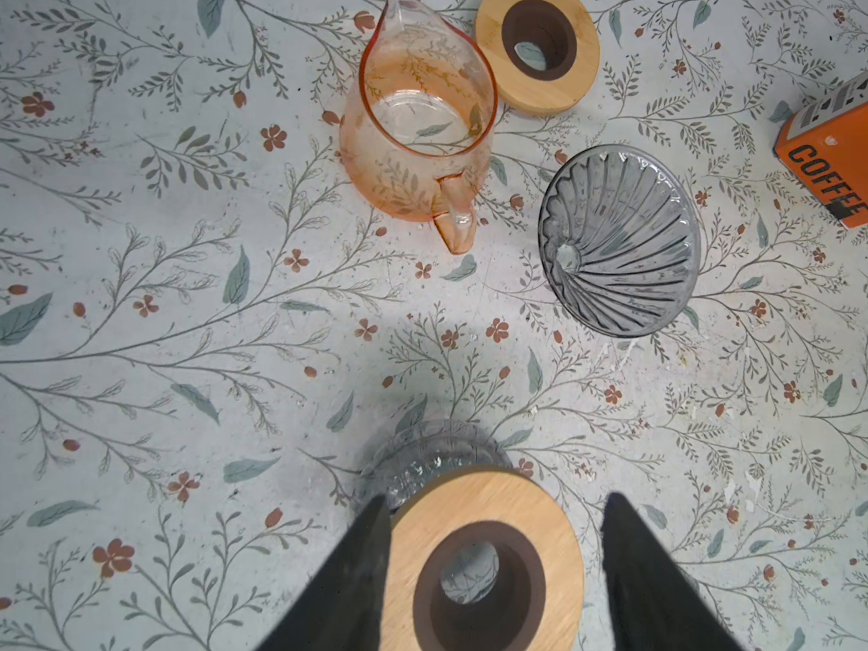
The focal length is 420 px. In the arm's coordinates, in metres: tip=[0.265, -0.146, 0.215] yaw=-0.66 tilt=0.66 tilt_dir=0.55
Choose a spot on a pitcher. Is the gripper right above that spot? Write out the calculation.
Pitcher: at (422, 104)
Spot straight below the gripper: (411, 404)
Gap right in the picture ≈ 0.003 m
Gap up in the picture ≈ 0.203 m
Picture right, in the arm's axes = (cos(yaw), sin(yaw)) = (cos(-0.66), sin(-0.66)) = (0.790, -0.613)
Picture up, in the arm's axes = (-sin(yaw), cos(yaw)) = (0.613, 0.790)
Move = gap right × picture right + gap up × picture up = 0.003 × (0.790, -0.613) + 0.203 × (0.613, 0.790) = (0.127, 0.159) m
New position = tip + move = (0.265, -0.146) + (0.127, 0.159) = (0.392, 0.013) m
Distance to move = √(0.127² + 0.159²) = 0.203 m
Lined up (within 0.02 m)? 0.203 ≥ 0.02, so no
